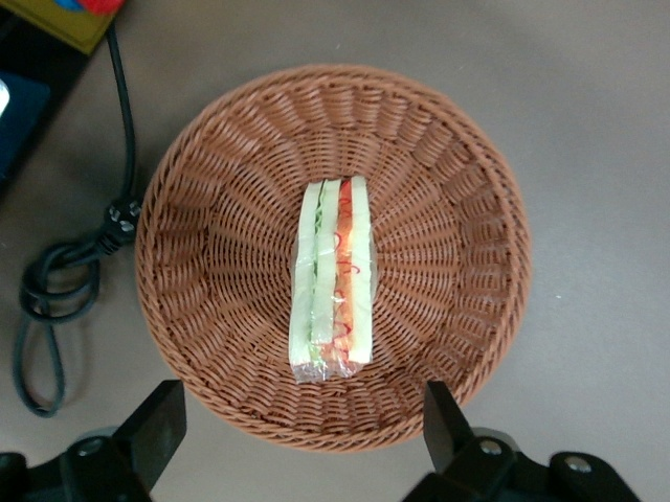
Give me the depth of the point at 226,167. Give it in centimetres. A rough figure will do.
33cm.
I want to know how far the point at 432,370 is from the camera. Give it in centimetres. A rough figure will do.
34cm.
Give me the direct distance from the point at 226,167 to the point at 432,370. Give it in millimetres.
236mm.
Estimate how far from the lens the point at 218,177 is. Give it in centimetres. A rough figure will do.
33cm.
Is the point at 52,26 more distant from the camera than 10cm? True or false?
True.
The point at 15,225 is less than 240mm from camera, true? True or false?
False.
